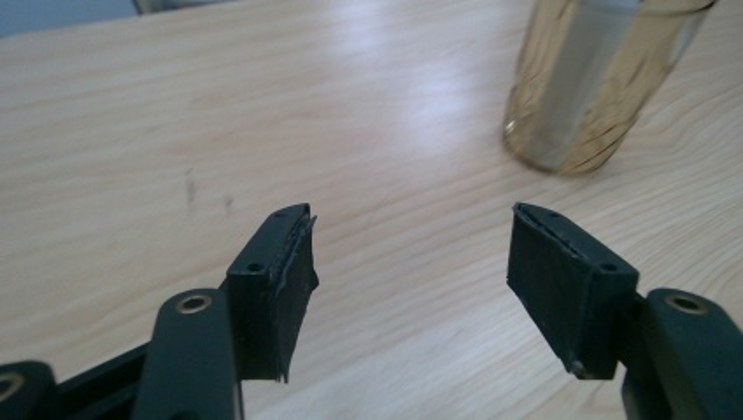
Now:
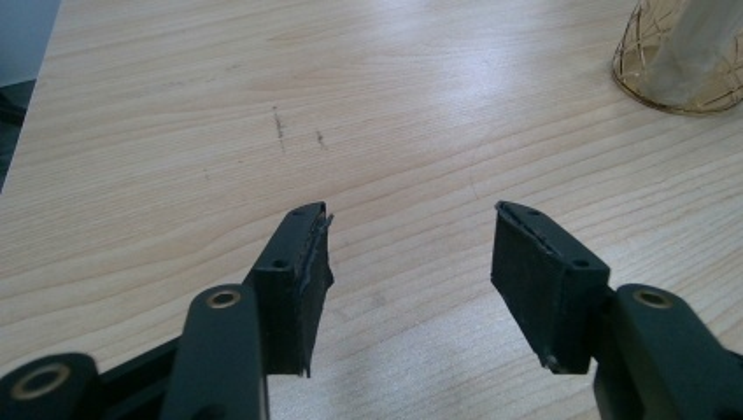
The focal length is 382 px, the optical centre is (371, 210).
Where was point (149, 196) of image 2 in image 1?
[49, 267]
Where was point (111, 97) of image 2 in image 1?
[20, 160]
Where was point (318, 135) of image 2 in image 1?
[227, 200]
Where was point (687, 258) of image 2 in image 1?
hidden
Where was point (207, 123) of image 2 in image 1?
[119, 188]
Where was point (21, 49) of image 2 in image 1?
out of view
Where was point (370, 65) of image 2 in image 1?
[285, 128]
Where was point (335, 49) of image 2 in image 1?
[254, 112]
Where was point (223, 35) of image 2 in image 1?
[146, 96]
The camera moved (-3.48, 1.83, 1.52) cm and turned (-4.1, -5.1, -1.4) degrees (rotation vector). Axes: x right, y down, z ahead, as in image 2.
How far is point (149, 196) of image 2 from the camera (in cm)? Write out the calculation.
Match in image 1: (49, 267)
Lens distortion: small
Without the rotation = (49, 267) rotated by (4.1, 5.1, 1.4) degrees = (104, 230)
Disparity in x = 104 − 149 = -45 px
Pixels from centre = 104 − 371 = -267 px
Depth = (focal length × move right − pixels from centre × move ahead) ÷ disparity = (382 × (-3.48) − (-267) × 1.52) ÷ (-45) = (-1329.36 − (-405.84)) ÷ (-45) = -923.52 ÷ (-45) = 20.5 cm
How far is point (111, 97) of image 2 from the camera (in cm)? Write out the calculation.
Match in image 1: (20, 160)
Lens distortion: small
Without the rotation = (20, 160) rotated by (4.1, 5.1, 1.4) degrees = (76, 129)
Disparity in x = 76 − 111 = -35 px
Pixels from centre = 76 − 371 = -295 px
Depth = (focal length × move right − pixels from centre × move ahead) ÷ disparity = (382 × (-3.48) − (-295) × 1.52) ÷ (-35) = (-1329.36 − (-448.4)) ÷ (-35) = -880.96 ÷ (-35) = 25.2 cm
